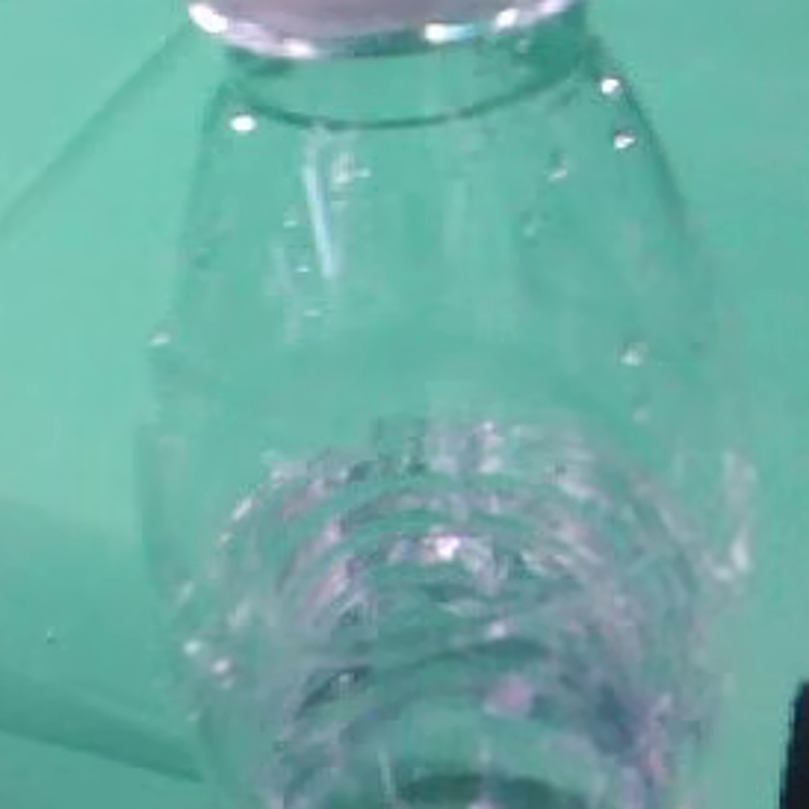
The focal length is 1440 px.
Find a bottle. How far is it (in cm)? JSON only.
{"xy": [450, 101], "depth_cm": 43.9}
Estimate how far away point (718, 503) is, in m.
0.28
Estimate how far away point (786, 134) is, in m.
0.39
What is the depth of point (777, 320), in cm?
32.4
